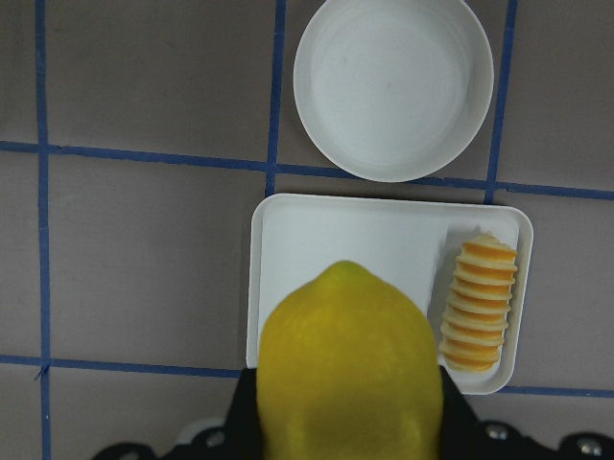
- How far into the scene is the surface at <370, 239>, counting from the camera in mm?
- Estimated at 488 millimeters.
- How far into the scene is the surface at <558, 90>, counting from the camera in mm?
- Estimated at 467 millimeters.
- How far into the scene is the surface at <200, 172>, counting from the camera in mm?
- Estimated at 472 millimeters.
